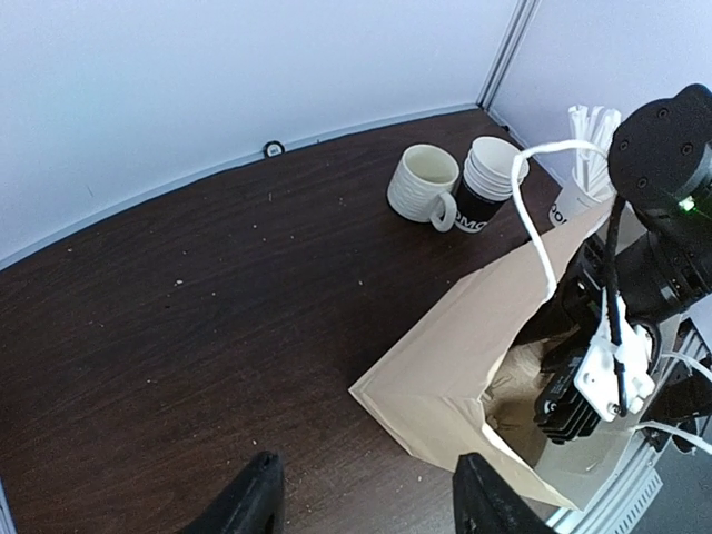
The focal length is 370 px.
**Which sits further from the lens, pixel 237,305 or pixel 636,305?**
pixel 237,305

**What is the depth value of pixel 224,362?**
42.7 centimetres

**Depth estimate for pixel 135,494, please.**
32.4 centimetres

**What's the camera depth reading for pixel 361,402?**
42.1 centimetres

**So how far away from us is pixel 190,381 in this picture?**
40.7 centimetres

**Next, the distance between pixel 190,381 and pixel 660,476.**
71.2 centimetres

**Distance of pixel 660,476 from the lens?**
41.4 centimetres

